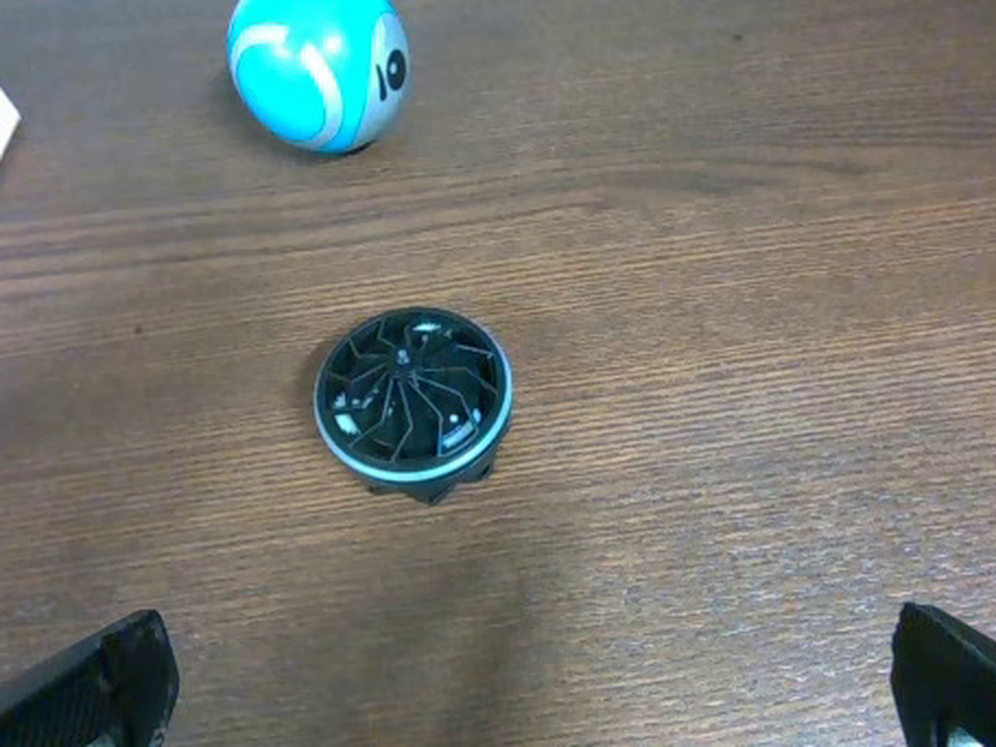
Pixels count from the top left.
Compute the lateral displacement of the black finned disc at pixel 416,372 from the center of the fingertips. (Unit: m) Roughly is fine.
For the black finned disc at pixel 416,372: 0.03 meters to the left.
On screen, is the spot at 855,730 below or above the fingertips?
In the frame, the spot at 855,730 is below the fingertips.
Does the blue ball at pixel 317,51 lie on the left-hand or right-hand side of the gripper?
For the blue ball at pixel 317,51, it's left.
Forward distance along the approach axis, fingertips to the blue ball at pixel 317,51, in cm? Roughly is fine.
Still 17 centimeters.
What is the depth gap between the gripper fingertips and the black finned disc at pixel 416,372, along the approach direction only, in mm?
The black finned disc at pixel 416,372: 102 millimeters.
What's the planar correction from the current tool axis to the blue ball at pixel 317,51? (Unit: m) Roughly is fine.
To line the gripper up with the blue ball at pixel 317,51 in its own frame, it should move 0.06 meters to the left and 0.08 meters up.
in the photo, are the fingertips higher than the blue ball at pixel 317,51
No.
